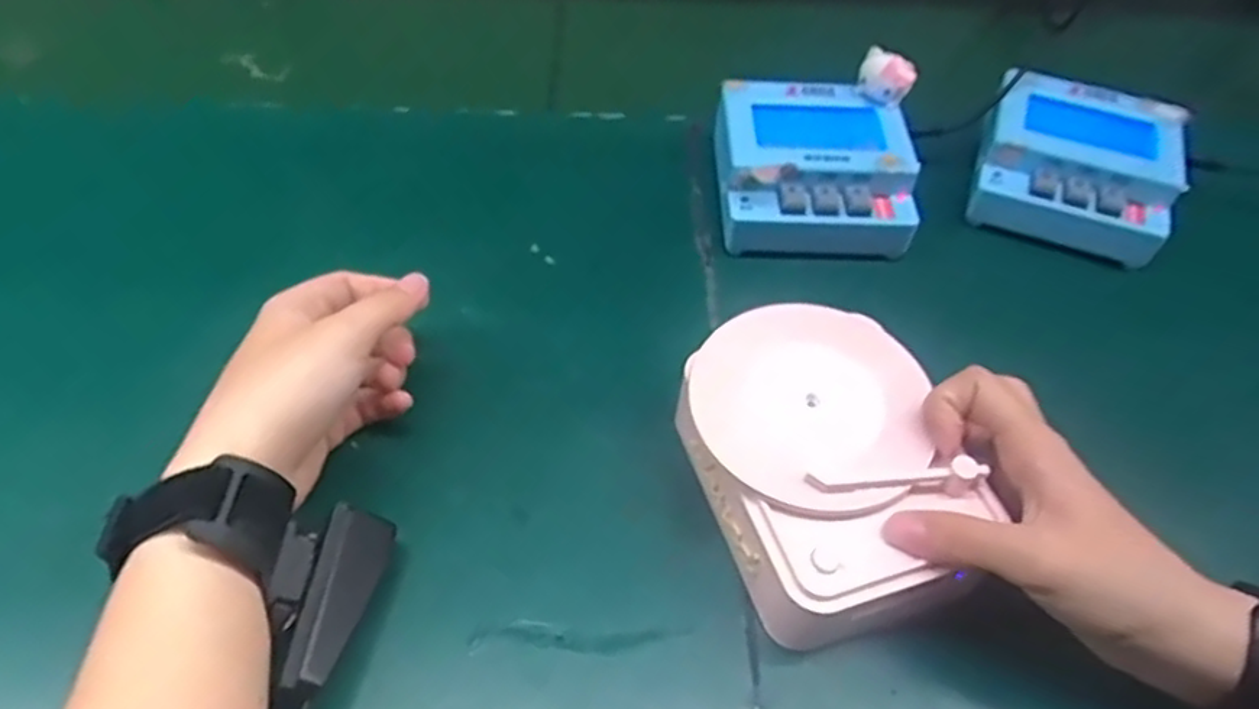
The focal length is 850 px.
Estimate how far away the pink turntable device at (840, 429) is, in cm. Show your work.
Opposite edges: (766, 305), (903, 622)
Physical size ~ 14.4 cm
Size in pixels = sqrt((903 - 766)**2 + (622 - 305)**2) = 345 px
Distance = focal length * physical size / size in pixels = 850 * 14.4 / 345 = 35.5 cm
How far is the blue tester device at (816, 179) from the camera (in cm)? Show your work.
Opposite edges: (715, 169), (920, 169)
Physical size ~ 11.5 cm
Size in pixels = 920 - 715 = 205 px
Distance = focal length * physical size / size in pixels = 850 * 11.5 / 205 = 47.7 cm
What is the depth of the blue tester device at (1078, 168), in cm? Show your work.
Opposite edges: (982, 137), (1188, 189)
Physical size ~ 12.3 cm
Size in pixels = sqrt((1188 - 982)**2 + (189 - 137)**2) = 212 px
Distance = focal length * physical size / size in pixels = 850 * 12.3 / 212 = 49.3 cm
